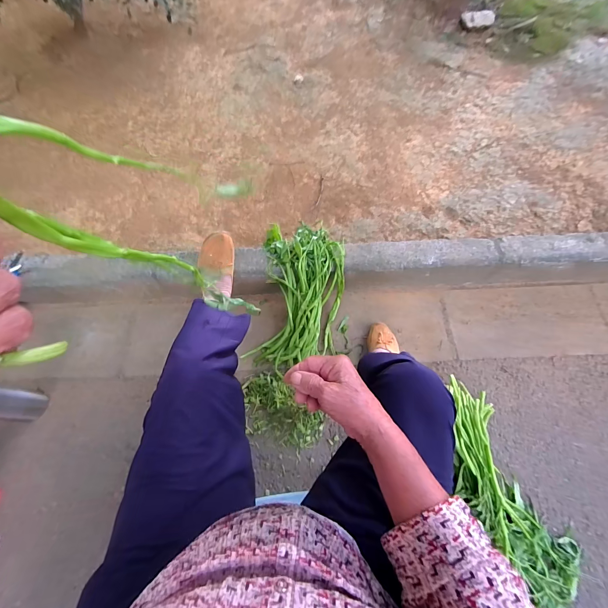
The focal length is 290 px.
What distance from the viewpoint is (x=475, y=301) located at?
94.2cm

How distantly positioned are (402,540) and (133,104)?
1.648m

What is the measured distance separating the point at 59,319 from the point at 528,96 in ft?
6.608

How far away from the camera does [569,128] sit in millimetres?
1171

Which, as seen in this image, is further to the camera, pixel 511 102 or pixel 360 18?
pixel 360 18

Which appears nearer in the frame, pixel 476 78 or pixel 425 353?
pixel 425 353

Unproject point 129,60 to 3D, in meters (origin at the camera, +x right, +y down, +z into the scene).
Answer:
(-0.802, -1.121, 1.323)

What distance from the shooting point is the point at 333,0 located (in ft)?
5.044

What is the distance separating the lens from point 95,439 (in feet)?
2.573

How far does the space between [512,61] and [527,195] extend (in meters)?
0.812

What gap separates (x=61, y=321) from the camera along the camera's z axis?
910mm

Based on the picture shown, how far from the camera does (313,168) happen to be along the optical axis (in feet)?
3.512

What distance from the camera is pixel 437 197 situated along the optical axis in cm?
102.3

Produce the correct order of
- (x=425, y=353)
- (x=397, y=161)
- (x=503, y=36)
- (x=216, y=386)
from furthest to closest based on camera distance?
(x=503, y=36)
(x=397, y=161)
(x=425, y=353)
(x=216, y=386)

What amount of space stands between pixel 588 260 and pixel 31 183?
1.878 m

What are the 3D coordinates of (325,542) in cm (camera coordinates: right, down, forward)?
(2.3, 25.1, 30.3)

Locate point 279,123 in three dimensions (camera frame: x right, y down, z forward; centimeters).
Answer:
(-9.9, -74.0, 117.9)

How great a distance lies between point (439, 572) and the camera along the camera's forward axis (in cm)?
23.9

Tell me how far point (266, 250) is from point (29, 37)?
1.704m

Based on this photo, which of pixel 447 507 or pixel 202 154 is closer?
pixel 447 507

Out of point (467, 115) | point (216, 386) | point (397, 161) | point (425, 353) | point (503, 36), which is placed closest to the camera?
point (216, 386)

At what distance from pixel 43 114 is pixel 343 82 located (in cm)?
125.9

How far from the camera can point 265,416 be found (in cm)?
79.0
